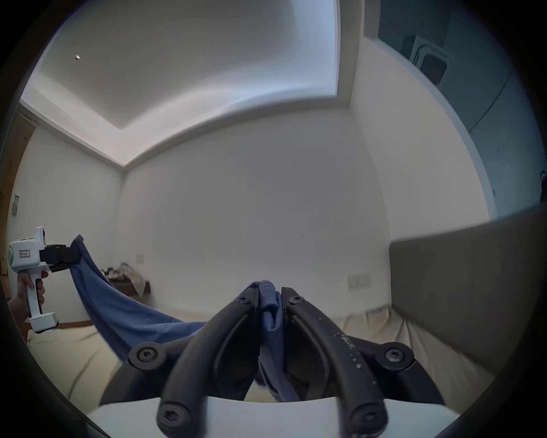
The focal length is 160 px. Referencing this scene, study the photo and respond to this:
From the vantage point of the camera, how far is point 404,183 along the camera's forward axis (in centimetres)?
77.3

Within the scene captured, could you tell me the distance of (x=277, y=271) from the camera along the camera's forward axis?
3.719 feet

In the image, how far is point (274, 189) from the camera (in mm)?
1261

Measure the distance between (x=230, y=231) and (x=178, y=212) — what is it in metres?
0.635

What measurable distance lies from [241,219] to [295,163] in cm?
62.5

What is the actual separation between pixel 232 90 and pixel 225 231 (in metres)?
1.529

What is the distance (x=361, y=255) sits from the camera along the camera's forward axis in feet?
3.394

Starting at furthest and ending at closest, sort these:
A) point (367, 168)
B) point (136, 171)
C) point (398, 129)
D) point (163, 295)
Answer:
point (136, 171) → point (163, 295) → point (367, 168) → point (398, 129)

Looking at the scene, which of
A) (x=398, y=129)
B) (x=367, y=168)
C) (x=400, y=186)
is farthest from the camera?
(x=367, y=168)

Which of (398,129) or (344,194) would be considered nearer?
(398,129)

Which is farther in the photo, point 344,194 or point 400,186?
point 344,194

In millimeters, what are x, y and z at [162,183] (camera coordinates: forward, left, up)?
(1557, 1281, 414)

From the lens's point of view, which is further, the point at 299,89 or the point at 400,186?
the point at 299,89

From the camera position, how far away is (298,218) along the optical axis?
1.177 metres

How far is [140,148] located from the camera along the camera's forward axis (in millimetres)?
1735

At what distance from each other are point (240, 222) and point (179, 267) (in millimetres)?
756

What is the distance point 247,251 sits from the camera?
3.952 feet

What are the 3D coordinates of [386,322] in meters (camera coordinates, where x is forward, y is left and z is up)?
(0.688, -0.682, -0.625)

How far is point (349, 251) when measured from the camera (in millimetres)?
1060

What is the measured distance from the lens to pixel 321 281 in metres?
1.059

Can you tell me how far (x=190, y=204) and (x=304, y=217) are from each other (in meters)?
1.047

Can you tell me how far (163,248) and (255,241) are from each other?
39.59 inches

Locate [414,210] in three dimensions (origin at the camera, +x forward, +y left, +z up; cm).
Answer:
(69.6, -81.0, 5.2)
